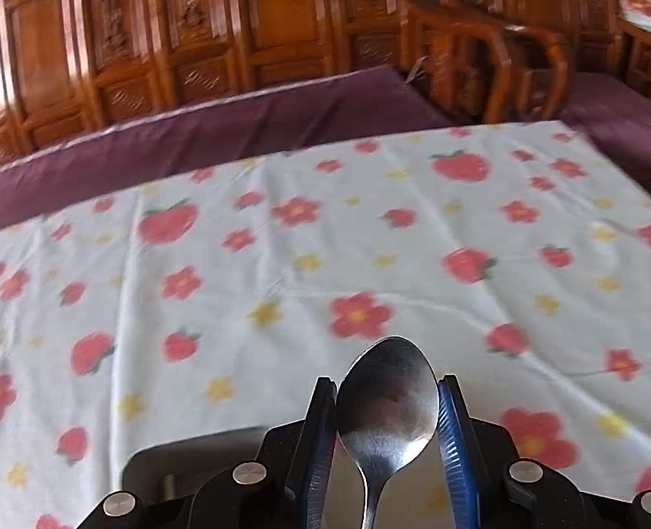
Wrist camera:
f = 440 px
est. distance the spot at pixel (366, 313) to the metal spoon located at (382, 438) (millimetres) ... 264
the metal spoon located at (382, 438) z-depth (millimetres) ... 120
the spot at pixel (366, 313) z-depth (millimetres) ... 384
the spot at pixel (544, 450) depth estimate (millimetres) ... 270
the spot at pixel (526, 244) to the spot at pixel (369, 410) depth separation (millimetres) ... 307
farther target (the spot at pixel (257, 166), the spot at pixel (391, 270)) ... spot at pixel (257, 166)
